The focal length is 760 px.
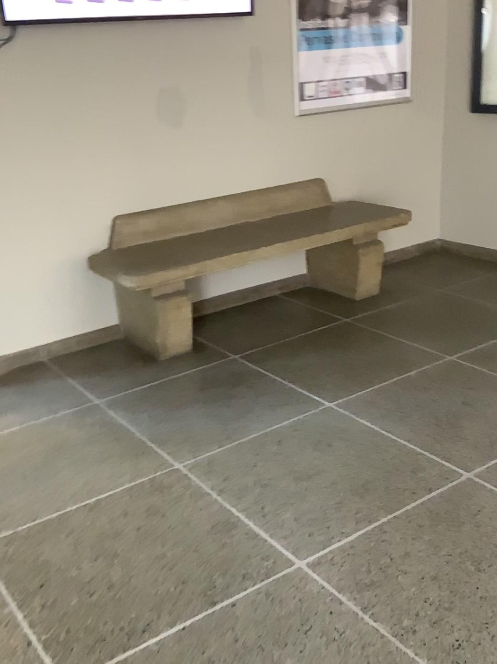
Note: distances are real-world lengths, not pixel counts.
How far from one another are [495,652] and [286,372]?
1.71m

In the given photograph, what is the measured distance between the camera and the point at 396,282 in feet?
14.4

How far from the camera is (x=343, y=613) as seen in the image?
1905 millimetres

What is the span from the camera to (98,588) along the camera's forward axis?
2.04 metres

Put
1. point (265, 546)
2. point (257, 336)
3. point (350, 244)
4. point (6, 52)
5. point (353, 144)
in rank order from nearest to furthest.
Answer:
point (265, 546) → point (6, 52) → point (257, 336) → point (350, 244) → point (353, 144)

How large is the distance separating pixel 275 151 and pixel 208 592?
2.73 meters

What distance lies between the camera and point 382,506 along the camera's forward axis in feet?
7.62

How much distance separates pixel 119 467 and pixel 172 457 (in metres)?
0.19

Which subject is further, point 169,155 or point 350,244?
point 350,244

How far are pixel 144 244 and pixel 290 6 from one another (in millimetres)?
1502

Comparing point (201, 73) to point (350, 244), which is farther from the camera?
point (350, 244)

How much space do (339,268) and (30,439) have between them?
1.98 metres

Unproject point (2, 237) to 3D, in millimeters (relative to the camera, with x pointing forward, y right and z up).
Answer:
(3406, -1107, 427)

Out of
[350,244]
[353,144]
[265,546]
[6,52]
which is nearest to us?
[265,546]

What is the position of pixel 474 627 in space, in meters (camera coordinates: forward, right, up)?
(1.84, 0.54, -0.71)

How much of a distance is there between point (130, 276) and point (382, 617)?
2.02 metres

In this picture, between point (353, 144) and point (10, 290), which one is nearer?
point (10, 290)

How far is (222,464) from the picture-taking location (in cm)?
261

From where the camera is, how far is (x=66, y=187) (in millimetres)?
3521

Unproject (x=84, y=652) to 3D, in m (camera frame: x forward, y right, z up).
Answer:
(1.82, -0.39, -0.76)

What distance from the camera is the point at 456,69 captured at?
4.56 metres

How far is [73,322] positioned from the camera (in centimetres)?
374

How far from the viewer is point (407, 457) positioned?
2583mm
